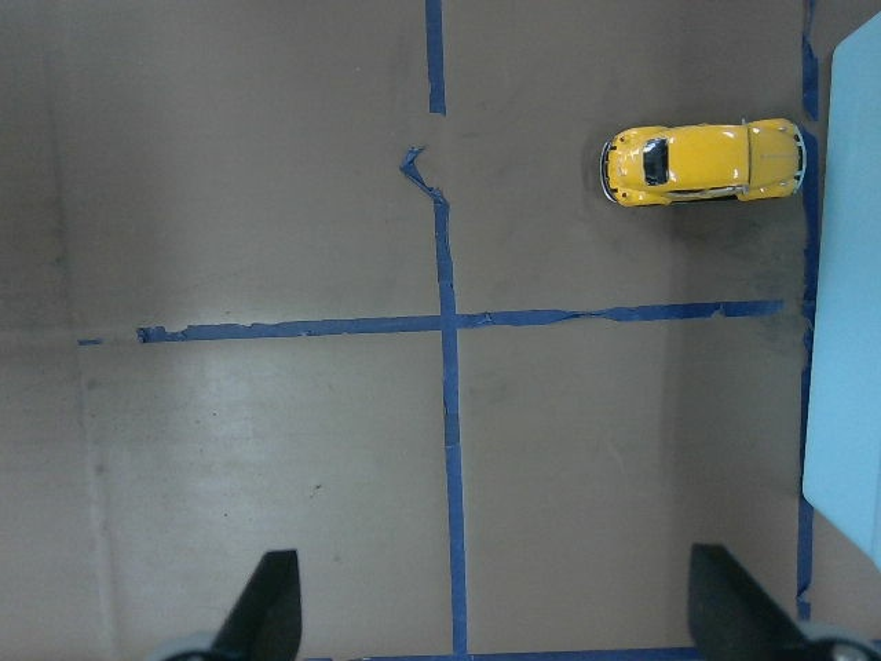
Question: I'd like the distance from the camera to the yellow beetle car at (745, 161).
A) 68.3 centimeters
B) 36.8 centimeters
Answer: B)

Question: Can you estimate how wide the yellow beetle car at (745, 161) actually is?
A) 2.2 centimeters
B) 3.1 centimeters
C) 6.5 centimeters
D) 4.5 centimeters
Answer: D)

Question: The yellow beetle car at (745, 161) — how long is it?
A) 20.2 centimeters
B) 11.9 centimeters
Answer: B)

